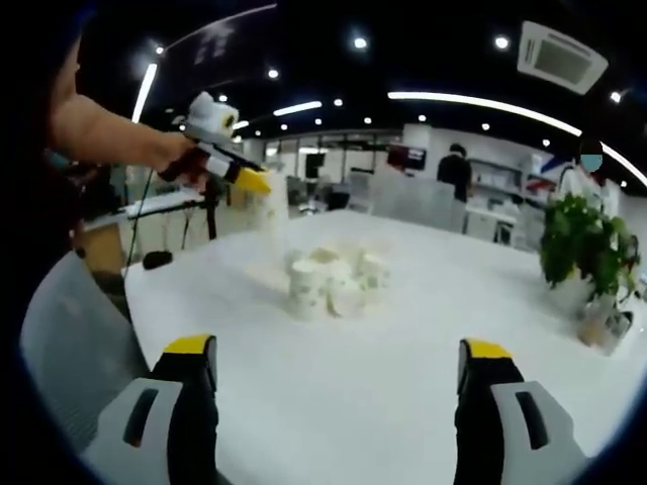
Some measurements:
Operator: Which is further off, the spot at [328, 320] or the spot at [184, 146]?
Robot: The spot at [328, 320].
Operator: How big is the depth gap between the spot at [226, 270] and the spot at [203, 123], in centimetres? No need to be exact.
Robot: 24 centimeters.
Operator: Could you figure out which of the spot at [286, 66] and the spot at [431, 188] is farther away?
Robot: The spot at [286, 66].
